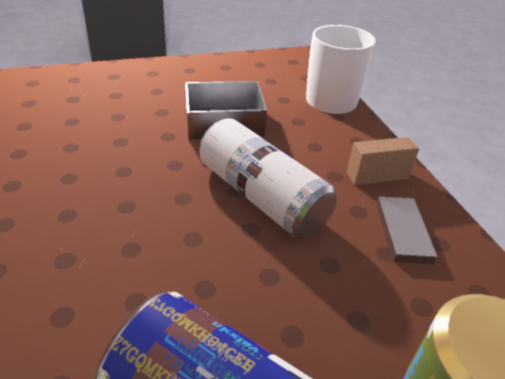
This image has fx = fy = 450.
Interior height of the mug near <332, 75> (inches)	3.2
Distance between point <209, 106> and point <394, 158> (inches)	8.9
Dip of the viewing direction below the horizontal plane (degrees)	41
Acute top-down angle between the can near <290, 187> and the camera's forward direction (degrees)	45
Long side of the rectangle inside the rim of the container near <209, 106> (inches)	3.2
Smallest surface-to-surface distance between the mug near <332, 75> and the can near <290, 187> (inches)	5.3
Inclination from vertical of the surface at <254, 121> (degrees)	0
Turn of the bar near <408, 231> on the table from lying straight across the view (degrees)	89
